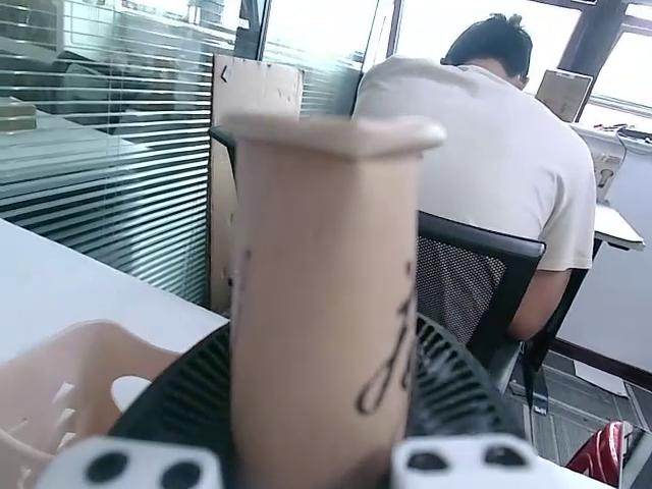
- Find the distance between the surface at (166, 75) and the surface at (428, 429).
A: 0.64 metres
B: 1.10 metres
- B
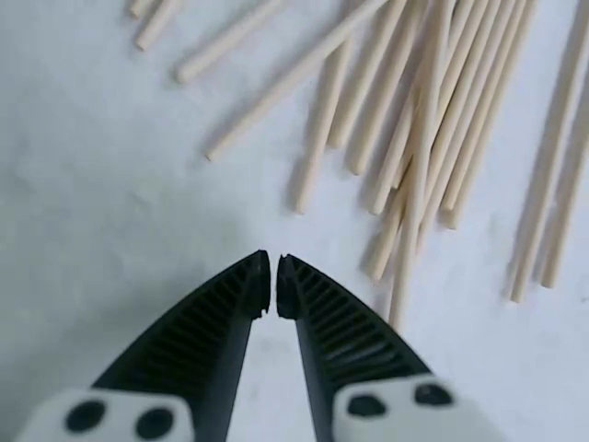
- Find the distance between the surface at (351, 238) and the surface at (207, 305).
A: 0.08 metres
B: 0.16 metres
C: 0.04 metres
D: 0.33 metres
- A
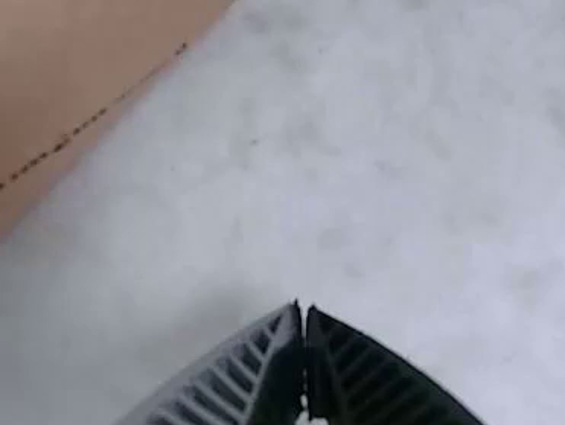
- Find the distance between the surface at (375, 98) and the surface at (527, 0).
A: 0.05 metres
B: 0.03 metres
C: 0.02 metres
D: 0.01 metres
- A
